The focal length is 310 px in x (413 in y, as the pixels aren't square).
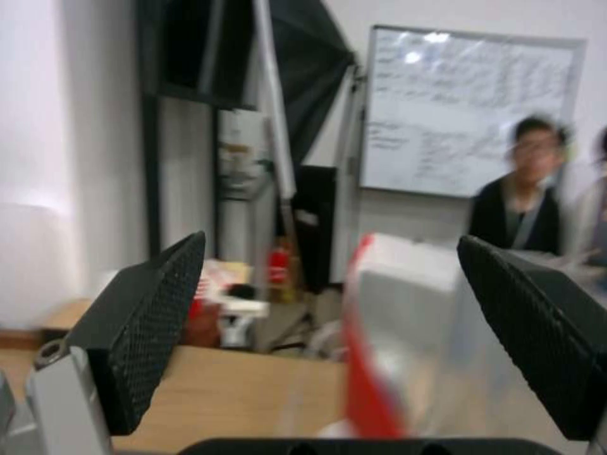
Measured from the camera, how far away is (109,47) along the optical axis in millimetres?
688

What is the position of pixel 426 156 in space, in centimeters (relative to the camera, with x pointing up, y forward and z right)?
(41.2, 230.0, 91.5)

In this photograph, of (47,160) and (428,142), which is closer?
(47,160)

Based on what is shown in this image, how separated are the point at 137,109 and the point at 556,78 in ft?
8.74

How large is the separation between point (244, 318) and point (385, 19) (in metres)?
1.99

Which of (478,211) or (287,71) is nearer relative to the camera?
(287,71)

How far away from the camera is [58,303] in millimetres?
633

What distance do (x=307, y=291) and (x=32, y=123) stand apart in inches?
89.07

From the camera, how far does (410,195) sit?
99.47 inches

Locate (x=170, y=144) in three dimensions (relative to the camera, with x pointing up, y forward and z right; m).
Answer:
(0.181, 0.867, -0.376)

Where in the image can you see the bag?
(392, 328)

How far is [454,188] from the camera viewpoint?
2.36 meters

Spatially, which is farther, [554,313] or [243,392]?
[243,392]

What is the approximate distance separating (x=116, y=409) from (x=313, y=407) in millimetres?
533

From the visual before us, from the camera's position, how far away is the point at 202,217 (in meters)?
1.17

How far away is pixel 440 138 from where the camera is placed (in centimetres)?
226.6

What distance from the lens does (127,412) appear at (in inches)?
2.98

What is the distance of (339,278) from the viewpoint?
2719mm
